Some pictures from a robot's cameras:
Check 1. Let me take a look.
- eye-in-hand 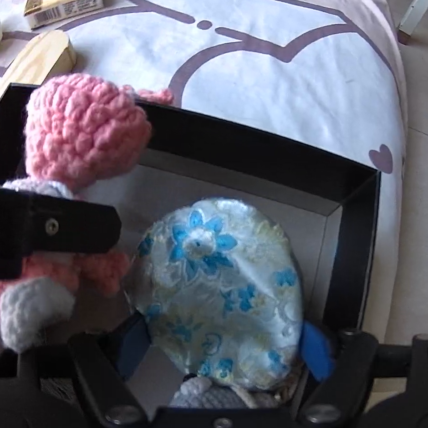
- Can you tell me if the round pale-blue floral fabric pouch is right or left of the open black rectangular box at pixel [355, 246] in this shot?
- left
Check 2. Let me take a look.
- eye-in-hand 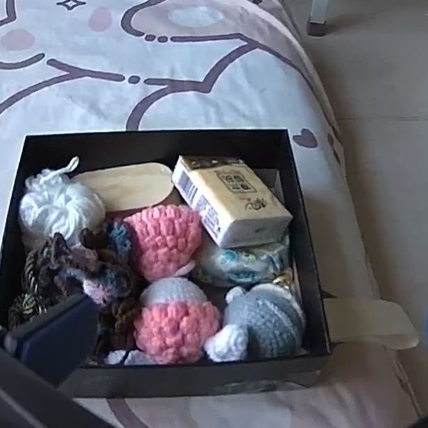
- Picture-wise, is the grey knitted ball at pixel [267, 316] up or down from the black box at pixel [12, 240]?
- down
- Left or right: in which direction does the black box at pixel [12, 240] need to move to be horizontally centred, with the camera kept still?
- right
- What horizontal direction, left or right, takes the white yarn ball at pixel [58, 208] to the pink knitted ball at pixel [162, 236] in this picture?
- right
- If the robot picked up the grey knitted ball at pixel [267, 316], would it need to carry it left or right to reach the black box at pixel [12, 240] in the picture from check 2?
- left
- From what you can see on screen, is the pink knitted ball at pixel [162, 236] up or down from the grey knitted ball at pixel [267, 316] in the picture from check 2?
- up
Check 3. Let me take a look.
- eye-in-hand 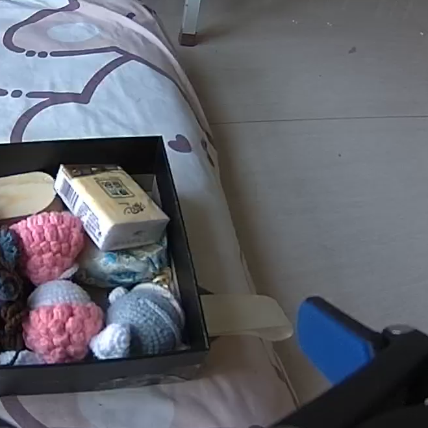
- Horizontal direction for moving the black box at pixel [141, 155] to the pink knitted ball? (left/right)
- left
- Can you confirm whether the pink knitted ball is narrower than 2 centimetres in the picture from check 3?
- no
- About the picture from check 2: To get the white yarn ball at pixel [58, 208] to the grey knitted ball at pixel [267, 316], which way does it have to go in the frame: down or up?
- down
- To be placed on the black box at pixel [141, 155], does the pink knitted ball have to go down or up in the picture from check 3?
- up
